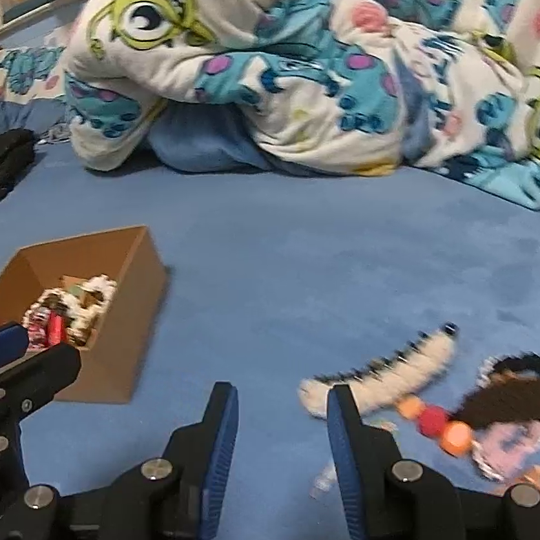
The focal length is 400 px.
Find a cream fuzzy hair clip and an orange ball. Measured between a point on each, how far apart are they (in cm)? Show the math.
Cream fuzzy hair clip: pixel (382, 383), depth ≈ 28.8 cm
Orange ball: pixel (457, 435), depth ≈ 25.4 cm
Difference in the image plane ≈ 6.2 cm
Depth difference = 28.8 − 25.4 = 3.4 cm
Distance = √(difference in the image plane² + depth difference²) = √(6.2² + 3.4²) = 7.1 cm
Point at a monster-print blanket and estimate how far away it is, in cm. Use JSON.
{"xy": [314, 13], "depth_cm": 51.9}
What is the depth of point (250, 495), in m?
0.26
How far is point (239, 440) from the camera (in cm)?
29.5
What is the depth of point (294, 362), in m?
0.35
